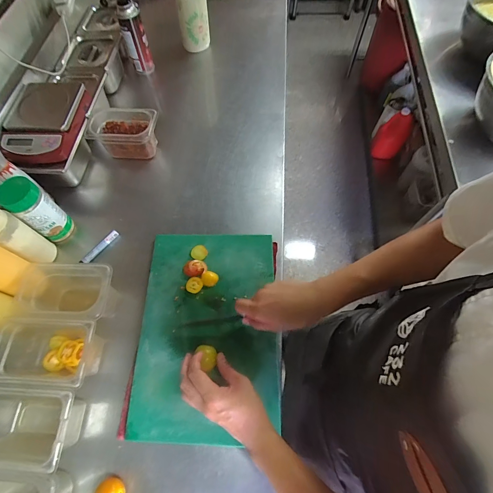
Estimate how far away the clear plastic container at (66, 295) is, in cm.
57.0
